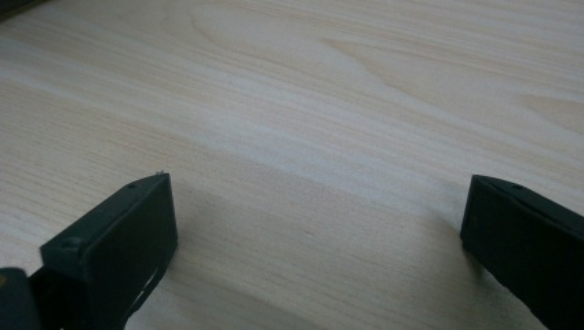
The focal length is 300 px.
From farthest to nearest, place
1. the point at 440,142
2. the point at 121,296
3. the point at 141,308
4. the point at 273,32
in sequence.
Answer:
the point at 273,32 → the point at 440,142 → the point at 141,308 → the point at 121,296

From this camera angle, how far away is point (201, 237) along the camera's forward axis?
0.318 feet

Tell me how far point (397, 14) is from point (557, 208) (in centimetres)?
11.9

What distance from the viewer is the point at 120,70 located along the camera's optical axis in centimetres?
13.1

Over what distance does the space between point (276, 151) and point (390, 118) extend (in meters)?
0.047

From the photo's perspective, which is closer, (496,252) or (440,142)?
(496,252)

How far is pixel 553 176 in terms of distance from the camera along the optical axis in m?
0.105

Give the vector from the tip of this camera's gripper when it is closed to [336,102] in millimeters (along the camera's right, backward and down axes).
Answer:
(10, -10, -32)

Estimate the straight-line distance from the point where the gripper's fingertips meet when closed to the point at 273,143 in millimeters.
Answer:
21

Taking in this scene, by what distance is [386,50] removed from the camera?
136 mm

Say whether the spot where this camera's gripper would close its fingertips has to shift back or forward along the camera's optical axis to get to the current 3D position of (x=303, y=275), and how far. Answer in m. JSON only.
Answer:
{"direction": "back", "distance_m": 0.021}

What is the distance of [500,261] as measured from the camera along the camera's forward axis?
7.3 cm

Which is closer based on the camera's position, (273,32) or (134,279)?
(134,279)

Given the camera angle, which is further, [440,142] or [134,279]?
[440,142]

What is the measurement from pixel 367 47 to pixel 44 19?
0.158 m

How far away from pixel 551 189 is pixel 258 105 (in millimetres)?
110

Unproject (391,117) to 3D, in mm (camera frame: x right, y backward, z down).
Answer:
(40, -118, -19)

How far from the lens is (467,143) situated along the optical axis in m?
0.112

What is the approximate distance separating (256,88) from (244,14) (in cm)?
4.9

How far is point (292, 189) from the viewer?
0.342 ft

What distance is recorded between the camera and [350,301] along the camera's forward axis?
8.8 cm

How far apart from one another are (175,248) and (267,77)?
77 mm

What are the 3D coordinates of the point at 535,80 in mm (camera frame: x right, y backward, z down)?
(104, -127, -36)

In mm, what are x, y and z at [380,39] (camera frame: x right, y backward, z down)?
(42, -139, -59)

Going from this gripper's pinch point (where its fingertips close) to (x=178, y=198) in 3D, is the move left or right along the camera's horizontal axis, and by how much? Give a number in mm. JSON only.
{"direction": "left", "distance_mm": 48}

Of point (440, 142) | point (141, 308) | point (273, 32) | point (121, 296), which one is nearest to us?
point (121, 296)

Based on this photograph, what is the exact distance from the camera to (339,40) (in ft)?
0.456
